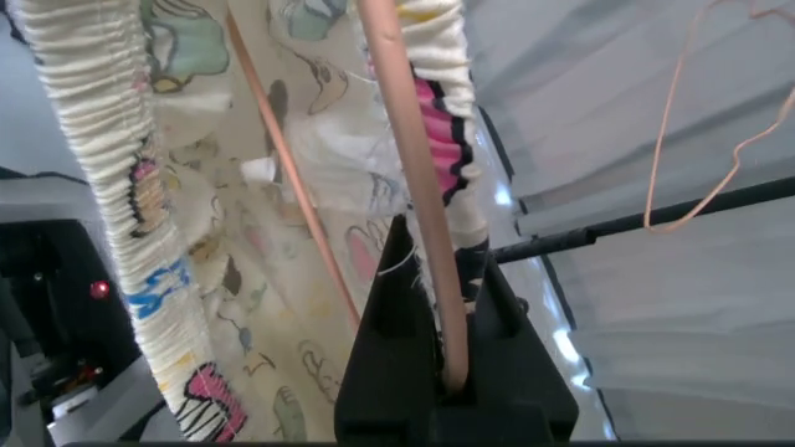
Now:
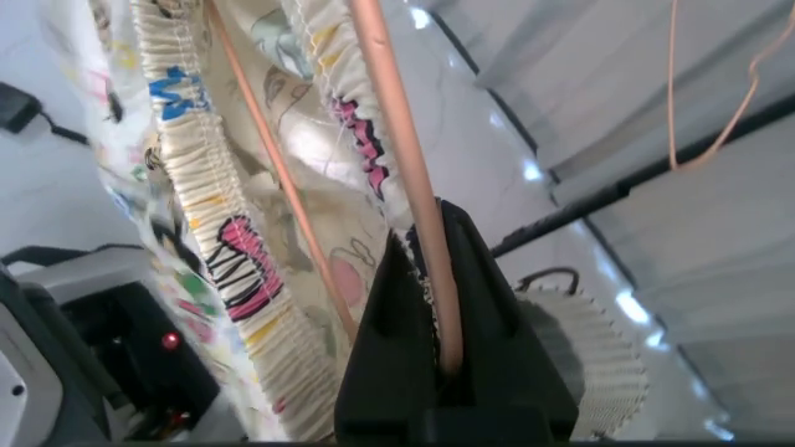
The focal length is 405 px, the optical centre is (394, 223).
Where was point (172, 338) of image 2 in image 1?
[102, 287]
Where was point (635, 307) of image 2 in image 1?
[568, 345]
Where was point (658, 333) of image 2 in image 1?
[584, 374]
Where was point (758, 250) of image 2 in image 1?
[689, 315]
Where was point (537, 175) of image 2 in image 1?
[507, 201]
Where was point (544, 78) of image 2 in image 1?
[535, 110]
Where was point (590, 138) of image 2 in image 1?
[565, 177]
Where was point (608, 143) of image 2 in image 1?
[580, 186]
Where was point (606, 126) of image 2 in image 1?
[582, 169]
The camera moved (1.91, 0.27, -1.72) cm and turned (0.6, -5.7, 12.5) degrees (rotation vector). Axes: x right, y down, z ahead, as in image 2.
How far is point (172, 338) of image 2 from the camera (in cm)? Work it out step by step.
Match in image 1: (102, 287)
Lens distortion: small
Corrected for the turn = (102, 287) rotated by (-0.6, 5.7, -12.5) degrees = (178, 341)
Disparity in x = 178 - 172 = 6 px, too small to triangulate
Depth ≈ 73.8 cm
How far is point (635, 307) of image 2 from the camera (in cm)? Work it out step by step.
Match in image 1: (568, 345)
Lens distortion: small
Corrected for the turn = (568, 345) rotated by (-0.6, 5.7, -12.5) degrees = (643, 309)
Disparity in x = 643 - 635 = 8 px, too small to triangulate
Depth ≈ 152.6 cm
